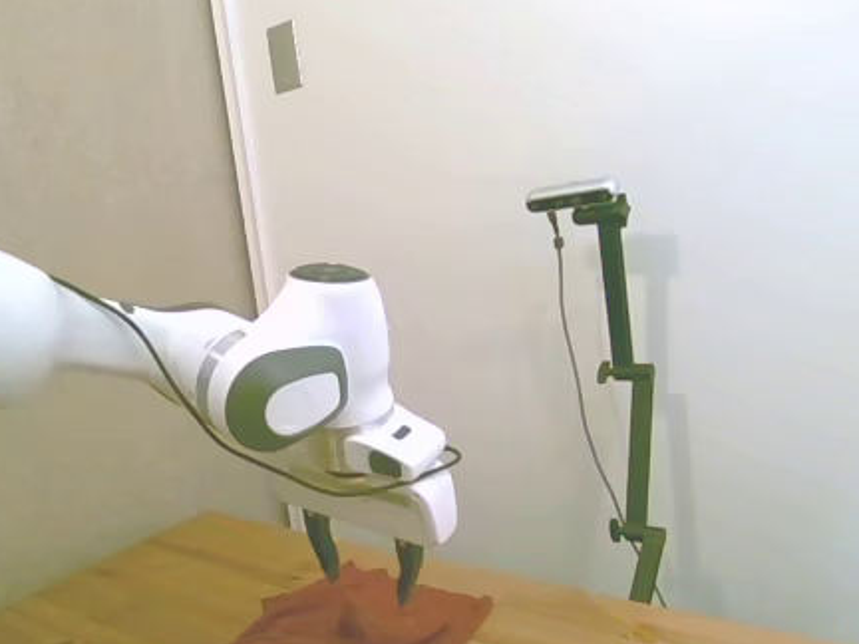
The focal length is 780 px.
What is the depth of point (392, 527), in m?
0.73
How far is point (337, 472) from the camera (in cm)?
71.8
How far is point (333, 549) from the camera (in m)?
0.82
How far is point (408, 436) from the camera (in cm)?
68.4
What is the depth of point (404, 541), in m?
0.74
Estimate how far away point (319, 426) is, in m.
0.62
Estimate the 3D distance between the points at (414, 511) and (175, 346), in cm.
25.6
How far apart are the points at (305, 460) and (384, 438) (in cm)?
10.9
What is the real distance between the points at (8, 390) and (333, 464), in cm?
30.5
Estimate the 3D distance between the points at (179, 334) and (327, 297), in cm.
13.5
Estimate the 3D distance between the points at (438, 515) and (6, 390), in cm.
37.5
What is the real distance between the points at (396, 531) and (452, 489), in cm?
7.0
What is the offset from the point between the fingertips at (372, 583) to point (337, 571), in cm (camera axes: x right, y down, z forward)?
-3.7, -1.0, 1.5
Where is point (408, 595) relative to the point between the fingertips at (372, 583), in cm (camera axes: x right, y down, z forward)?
3.3, 0.4, -3.8
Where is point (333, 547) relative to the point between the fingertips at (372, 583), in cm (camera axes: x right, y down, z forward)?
-4.2, -3.8, -0.1
